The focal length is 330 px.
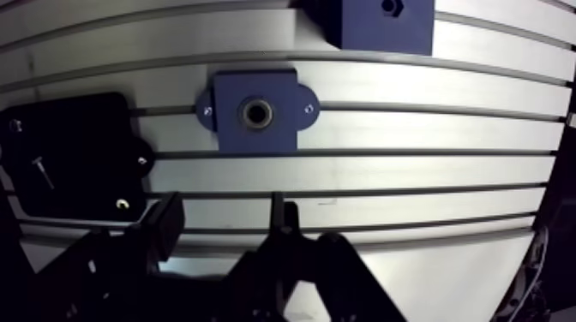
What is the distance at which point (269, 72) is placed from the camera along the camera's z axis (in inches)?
11.11

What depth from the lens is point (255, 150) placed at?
0.31 metres

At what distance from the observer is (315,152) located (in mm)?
346

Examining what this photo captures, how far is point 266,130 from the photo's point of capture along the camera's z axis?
0.990 ft

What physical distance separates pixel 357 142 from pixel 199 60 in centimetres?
18.1

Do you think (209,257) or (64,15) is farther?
(209,257)

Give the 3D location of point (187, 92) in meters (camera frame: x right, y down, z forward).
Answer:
(-0.096, -0.077, 0.309)

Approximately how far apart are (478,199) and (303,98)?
0.27m

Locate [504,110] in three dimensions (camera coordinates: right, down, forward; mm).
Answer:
(262, -71, 324)

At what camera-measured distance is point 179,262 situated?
389 millimetres

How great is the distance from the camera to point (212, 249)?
0.39 metres

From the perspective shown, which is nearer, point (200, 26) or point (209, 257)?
point (200, 26)

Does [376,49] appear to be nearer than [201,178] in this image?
Yes

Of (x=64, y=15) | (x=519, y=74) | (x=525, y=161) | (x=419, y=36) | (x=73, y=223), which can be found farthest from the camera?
(x=73, y=223)

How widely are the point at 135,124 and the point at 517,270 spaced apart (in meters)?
0.59

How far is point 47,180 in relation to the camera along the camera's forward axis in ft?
1.09

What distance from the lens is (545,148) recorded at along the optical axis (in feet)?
1.12

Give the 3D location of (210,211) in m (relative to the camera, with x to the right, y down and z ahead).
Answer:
(-0.085, 0.048, 0.370)

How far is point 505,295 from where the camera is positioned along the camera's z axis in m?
0.45

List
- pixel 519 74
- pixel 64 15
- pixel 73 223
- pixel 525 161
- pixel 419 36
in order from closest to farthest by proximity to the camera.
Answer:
pixel 419 36 < pixel 64 15 < pixel 519 74 < pixel 525 161 < pixel 73 223

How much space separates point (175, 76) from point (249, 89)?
0.262 feet

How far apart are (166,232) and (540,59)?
0.42 meters

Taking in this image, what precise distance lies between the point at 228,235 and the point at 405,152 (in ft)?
0.75
